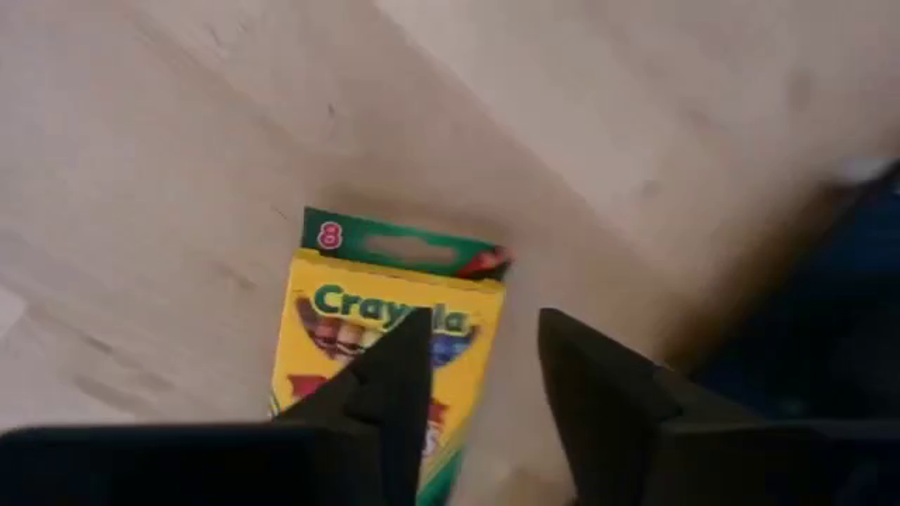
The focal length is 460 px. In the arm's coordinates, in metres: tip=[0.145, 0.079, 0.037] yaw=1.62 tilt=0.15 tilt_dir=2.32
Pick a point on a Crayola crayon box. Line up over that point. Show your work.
Crayola crayon box: pixel (376, 269)
Spot straight below the gripper: (462, 267)
Offset right in the picture ≈ -0.029 m
Offset up in the picture ≈ 0.001 m
Picture right, in the arm's axes = (cos(yaw), sin(yaw)) = (cos(1.62), sin(1.62)) = (-0.049, 0.999)
Picture up, in the arm's axes = (-sin(yaw), cos(yaw)) = (-0.999, -0.049)
Move = offset right × picture right + offset up × picture up = -0.029 × (-0.049, 0.999) + 0.001 × (-0.999, -0.049) = (0.000, -0.029) m
Target = tip + move = (0.145, 0.079) + (0.000, -0.029) = (0.145, 0.050) m
Distance to move = √(0.000² + (-0.029)²) = 0.029 m
Lined up before the move (within 0.02 m)? 0.029 ≥ 0.02, so no
